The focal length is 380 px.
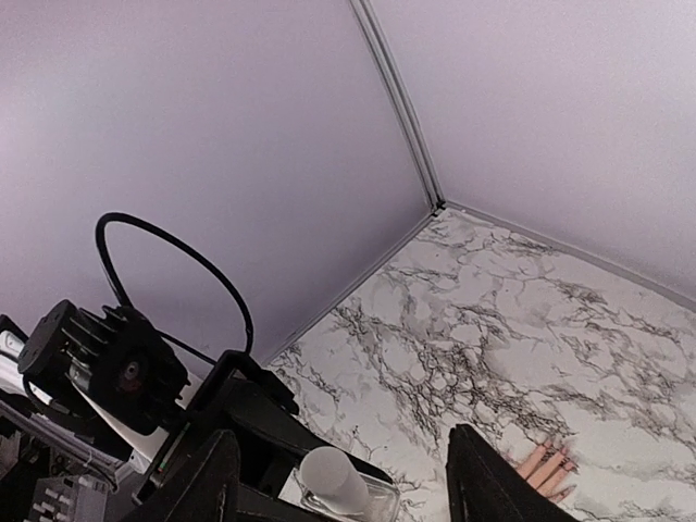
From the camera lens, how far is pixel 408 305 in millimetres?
694

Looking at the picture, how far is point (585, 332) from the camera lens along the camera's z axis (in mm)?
487

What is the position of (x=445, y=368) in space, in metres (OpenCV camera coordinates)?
(0.170, 0.175, 0.563)

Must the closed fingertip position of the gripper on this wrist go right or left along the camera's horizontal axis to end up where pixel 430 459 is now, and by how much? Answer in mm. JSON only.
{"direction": "right", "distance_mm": 127}

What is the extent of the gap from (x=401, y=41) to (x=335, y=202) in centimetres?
35.8

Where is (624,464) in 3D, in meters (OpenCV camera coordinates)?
(0.363, 0.262, 0.327)

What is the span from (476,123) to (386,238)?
33.9 centimetres

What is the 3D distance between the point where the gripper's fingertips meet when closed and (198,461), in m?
0.04

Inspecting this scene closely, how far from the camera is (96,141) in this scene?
18.96 inches

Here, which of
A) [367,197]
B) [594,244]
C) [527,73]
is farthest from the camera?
[367,197]

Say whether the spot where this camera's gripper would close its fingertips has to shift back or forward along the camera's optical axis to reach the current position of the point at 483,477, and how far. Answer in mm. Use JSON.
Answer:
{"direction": "back", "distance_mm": 27}

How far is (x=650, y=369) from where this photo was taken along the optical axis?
0.39 meters

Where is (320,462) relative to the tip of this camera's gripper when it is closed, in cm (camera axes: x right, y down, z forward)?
(-0.6, 0.9, 0.6)

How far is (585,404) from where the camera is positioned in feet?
1.35

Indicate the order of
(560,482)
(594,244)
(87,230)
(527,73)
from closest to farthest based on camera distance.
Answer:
(560,482)
(527,73)
(87,230)
(594,244)

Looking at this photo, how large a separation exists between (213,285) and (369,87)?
502 mm

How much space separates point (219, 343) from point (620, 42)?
2.751ft

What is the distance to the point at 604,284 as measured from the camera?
20.62 inches

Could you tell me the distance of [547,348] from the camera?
0.50m

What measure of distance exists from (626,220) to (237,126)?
67.6cm

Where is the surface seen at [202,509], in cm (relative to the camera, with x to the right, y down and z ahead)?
(-3.0, 5.5, 6.6)

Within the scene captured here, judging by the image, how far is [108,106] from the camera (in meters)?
0.47

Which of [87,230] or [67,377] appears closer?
[67,377]

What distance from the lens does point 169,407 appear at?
0.439ft

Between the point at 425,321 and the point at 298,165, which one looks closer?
the point at 425,321

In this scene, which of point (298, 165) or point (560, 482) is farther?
point (298, 165)

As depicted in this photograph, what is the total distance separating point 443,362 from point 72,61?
2.470ft
